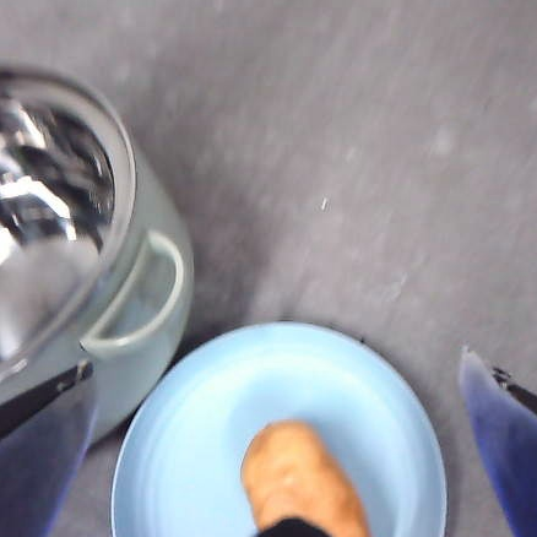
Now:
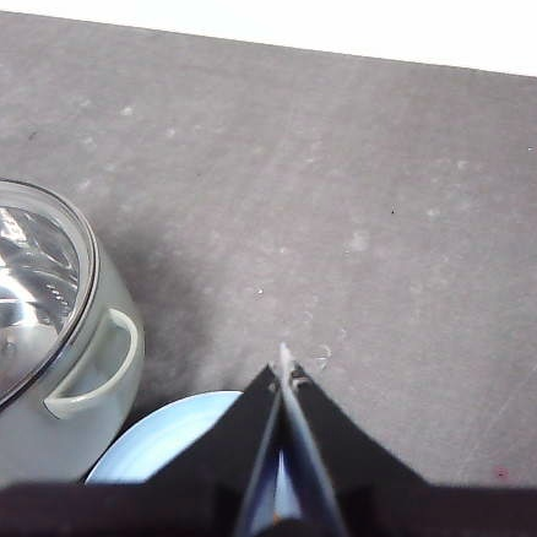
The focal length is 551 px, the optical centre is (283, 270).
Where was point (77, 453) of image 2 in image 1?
[124, 391]
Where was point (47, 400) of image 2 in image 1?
[85, 342]
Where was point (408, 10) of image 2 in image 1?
out of view
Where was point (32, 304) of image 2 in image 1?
[68, 216]
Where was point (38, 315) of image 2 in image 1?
[76, 230]
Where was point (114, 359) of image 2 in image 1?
[159, 288]
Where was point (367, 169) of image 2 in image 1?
[456, 48]
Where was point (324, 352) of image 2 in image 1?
[398, 279]
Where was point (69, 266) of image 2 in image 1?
[103, 174]
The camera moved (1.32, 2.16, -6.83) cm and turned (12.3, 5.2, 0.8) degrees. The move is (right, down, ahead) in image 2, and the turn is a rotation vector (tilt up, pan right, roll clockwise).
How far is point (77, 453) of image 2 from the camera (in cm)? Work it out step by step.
Match in image 1: (124, 391)
Lens distortion: small
Without the rotation = (124, 391) rotated by (-12.3, -5.2, -0.8) degrees = (56, 533)
Disparity in y = 533 − 453 = 80 px
Pixels from centre = 533 − 270 = 263 px
Depth = (focal length × move down − pixels from centre × move ahead) ÷ disparity = (551 × 2.16 − 263 × (-6.83)) ÷ 80 = (1190.16 − (-1796.29)) ÷ 80 = 2986.45 ÷ 80 = 37.3 cm
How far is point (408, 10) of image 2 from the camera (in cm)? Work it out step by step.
Match in image 1: out of view, so can't triangulate
Depth ≈ 69.5 cm
